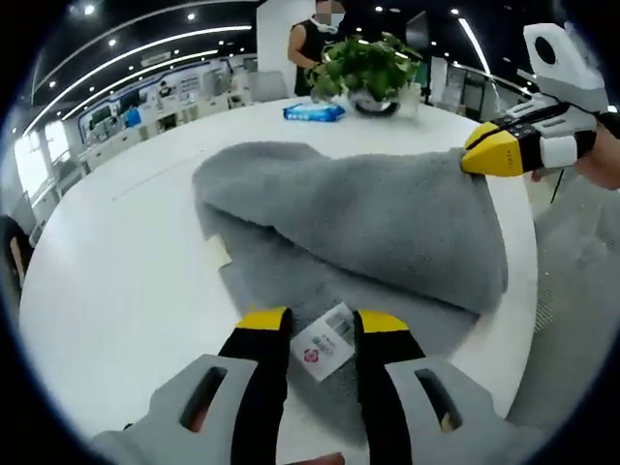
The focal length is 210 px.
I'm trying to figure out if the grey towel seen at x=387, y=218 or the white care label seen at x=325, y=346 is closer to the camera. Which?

white care label

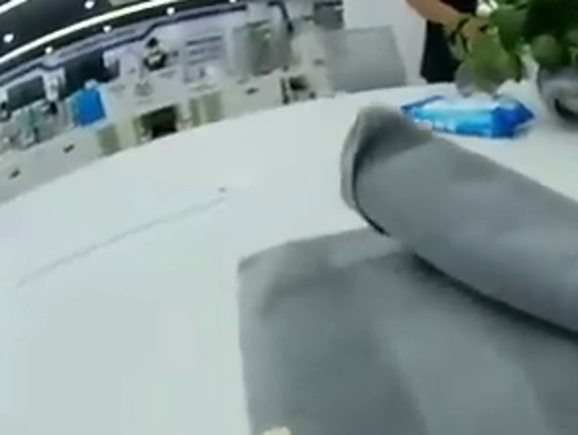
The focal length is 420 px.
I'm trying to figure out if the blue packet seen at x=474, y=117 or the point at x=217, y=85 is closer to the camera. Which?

blue packet seen at x=474, y=117

